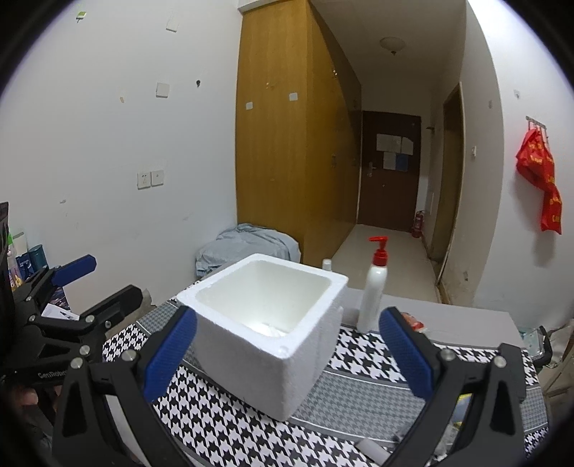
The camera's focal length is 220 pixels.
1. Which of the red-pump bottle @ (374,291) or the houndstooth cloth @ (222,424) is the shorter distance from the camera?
the houndstooth cloth
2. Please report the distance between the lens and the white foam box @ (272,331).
15.8 inches
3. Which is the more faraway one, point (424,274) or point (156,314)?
point (424,274)
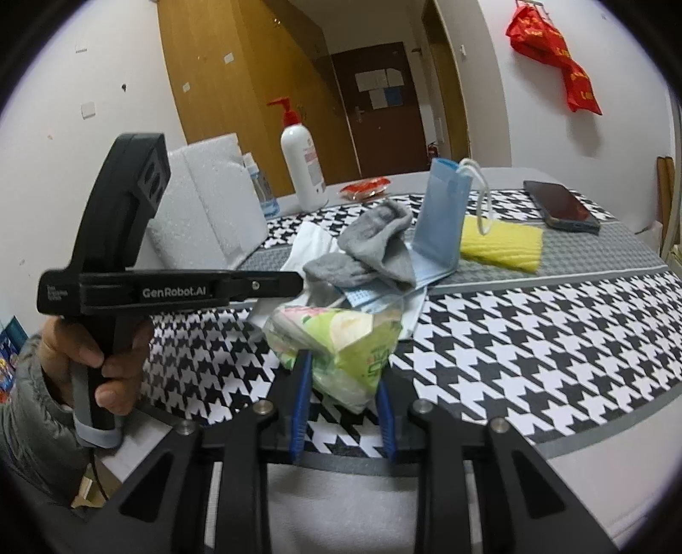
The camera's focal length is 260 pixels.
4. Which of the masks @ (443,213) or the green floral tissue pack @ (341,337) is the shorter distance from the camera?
the green floral tissue pack
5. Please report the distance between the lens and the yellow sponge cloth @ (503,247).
7.3 inches
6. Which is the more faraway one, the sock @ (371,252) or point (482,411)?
the sock @ (371,252)
